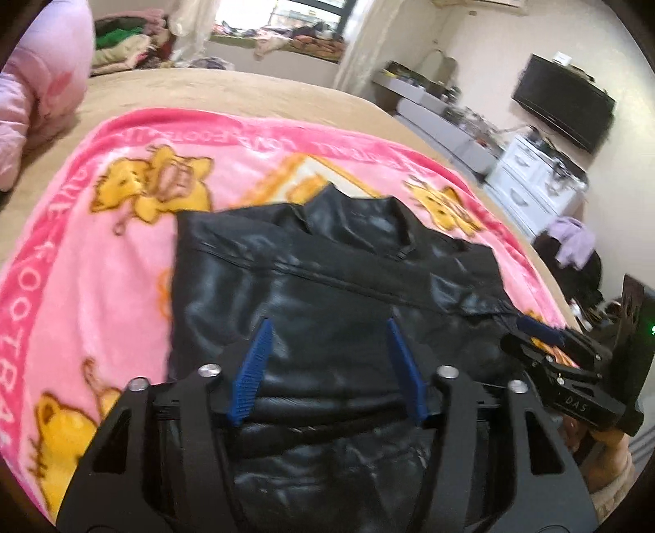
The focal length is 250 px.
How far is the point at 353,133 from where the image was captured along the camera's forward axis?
65.6 centimetres

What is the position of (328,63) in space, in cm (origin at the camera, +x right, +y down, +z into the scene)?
(1.5, -208.3, 206.1)

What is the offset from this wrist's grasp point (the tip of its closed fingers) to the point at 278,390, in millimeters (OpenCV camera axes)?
(-30, 45, 9)

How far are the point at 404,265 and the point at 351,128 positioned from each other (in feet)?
2.16

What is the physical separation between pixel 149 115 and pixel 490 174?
1774mm

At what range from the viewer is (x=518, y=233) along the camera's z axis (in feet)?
2.20

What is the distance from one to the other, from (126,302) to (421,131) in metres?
2.20

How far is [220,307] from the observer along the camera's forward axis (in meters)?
0.16

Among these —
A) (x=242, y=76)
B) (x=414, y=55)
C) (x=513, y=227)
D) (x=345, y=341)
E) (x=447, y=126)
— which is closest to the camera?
(x=345, y=341)

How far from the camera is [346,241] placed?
0.946ft

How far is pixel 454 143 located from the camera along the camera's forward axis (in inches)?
60.22

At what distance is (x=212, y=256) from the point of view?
186 millimetres

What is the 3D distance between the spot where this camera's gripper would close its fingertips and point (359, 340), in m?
0.07

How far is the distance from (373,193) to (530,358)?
37.5cm

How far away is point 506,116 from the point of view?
4.511ft

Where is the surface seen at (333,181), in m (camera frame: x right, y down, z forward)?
(0.012, -0.142, 0.431)

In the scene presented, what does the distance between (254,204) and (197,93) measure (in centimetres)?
71.1

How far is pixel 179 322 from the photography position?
0.481 ft

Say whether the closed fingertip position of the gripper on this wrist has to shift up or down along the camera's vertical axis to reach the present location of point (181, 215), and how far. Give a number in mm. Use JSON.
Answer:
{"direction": "up", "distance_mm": 79}

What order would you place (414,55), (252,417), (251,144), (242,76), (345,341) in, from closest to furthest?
(252,417) < (345,341) < (251,144) < (242,76) < (414,55)

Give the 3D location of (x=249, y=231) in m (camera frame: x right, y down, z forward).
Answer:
(-0.069, -0.027, 0.216)

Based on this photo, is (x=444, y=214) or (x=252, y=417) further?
(x=444, y=214)

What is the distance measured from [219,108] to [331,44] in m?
2.28

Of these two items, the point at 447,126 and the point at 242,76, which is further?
the point at 447,126

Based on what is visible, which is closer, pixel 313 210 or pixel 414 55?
pixel 313 210

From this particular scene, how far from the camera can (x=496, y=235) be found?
52.7 cm

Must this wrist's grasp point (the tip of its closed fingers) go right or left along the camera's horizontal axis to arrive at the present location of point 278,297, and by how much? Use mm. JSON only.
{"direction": "left", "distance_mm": 36}
